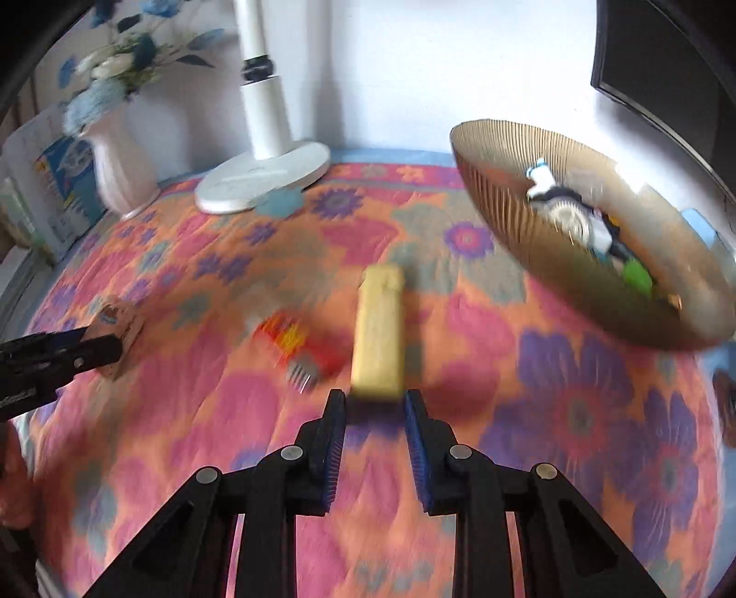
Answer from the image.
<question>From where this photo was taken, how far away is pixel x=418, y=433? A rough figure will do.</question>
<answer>87 mm</answer>
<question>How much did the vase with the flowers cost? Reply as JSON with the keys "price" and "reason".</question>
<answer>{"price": null, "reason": "The photo doesn't show what the vase cost."}</answer>
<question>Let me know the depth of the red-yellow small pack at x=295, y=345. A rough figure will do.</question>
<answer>135 mm</answer>
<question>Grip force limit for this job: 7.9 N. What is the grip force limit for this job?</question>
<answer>7.9 N</answer>
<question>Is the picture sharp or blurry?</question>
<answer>Somewhat blurry</answer>
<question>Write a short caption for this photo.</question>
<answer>Robot gripper over a colourful floral tabletop</answer>
